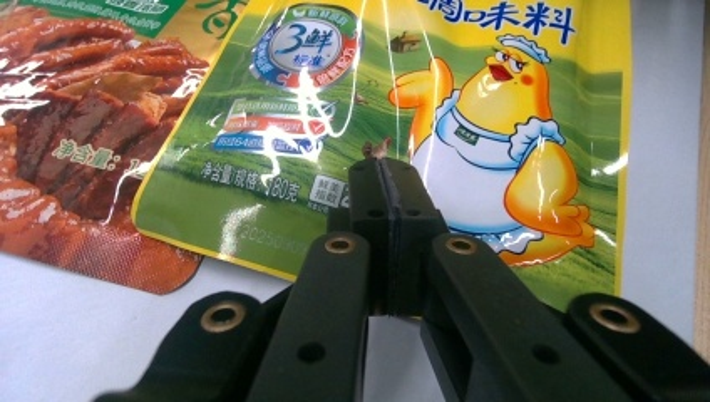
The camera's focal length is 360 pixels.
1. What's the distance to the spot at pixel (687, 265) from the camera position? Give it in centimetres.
Roughly 11.9 centimetres
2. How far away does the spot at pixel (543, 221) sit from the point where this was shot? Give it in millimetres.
Roughly 104 millimetres
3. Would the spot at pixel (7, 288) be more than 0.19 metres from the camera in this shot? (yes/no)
No
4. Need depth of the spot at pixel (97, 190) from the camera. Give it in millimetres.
Roughly 120 millimetres
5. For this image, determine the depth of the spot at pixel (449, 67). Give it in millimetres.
Roughly 122 millimetres
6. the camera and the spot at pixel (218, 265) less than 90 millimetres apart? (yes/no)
No
